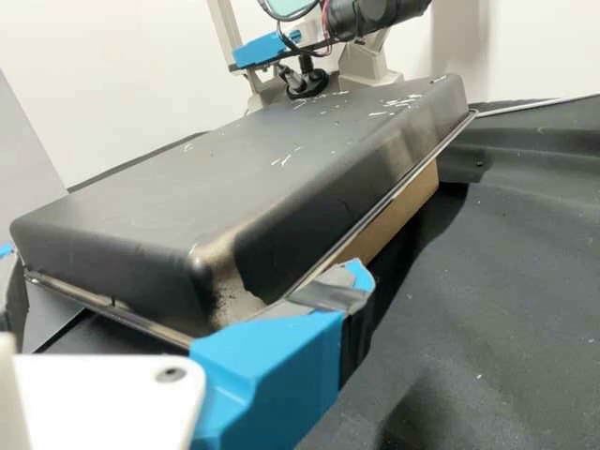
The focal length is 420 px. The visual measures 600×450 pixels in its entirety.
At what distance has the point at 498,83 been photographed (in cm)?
69.5

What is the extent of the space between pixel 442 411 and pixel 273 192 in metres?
0.148

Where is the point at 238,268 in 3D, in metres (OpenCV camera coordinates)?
(-0.029, 0.020, 0.202)

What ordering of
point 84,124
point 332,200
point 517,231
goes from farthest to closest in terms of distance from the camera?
point 84,124
point 517,231
point 332,200

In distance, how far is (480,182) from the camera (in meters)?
0.444

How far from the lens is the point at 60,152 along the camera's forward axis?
1063 mm

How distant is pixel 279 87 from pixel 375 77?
0.540ft

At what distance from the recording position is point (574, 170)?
411mm

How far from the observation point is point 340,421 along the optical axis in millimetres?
231

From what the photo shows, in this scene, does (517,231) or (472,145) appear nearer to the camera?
(517,231)

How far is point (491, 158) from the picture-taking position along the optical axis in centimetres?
49.1

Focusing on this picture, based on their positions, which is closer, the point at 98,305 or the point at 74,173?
the point at 98,305

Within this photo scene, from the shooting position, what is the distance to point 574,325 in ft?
0.803

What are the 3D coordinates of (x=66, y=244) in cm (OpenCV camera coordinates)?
(-15.5, 1.2, 28.4)

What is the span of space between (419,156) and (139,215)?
0.225 m

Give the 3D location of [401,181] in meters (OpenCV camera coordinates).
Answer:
(0.081, -0.035, 0.325)

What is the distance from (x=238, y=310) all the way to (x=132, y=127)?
1124mm

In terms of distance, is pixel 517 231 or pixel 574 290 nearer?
pixel 574 290

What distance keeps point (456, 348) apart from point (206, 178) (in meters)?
0.205

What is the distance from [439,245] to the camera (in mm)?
357

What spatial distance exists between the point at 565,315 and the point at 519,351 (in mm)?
41

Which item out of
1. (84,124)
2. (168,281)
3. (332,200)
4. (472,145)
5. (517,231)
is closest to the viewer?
(168,281)

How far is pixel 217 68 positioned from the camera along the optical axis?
1134 mm
